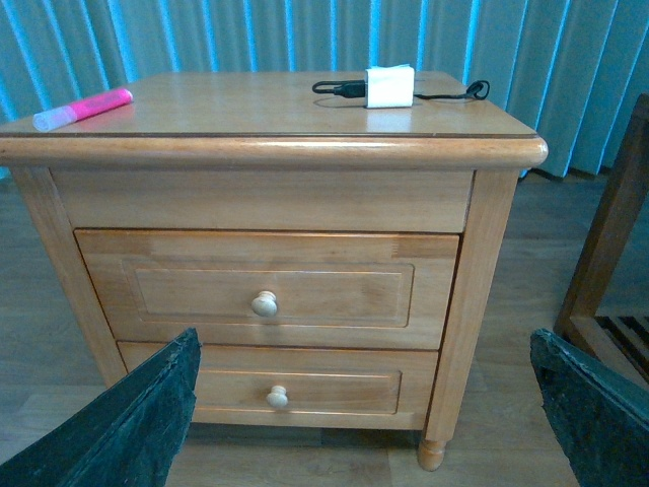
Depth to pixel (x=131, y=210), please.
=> Approx. 37.6 centimetres
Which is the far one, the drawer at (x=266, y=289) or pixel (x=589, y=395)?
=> The drawer at (x=266, y=289)
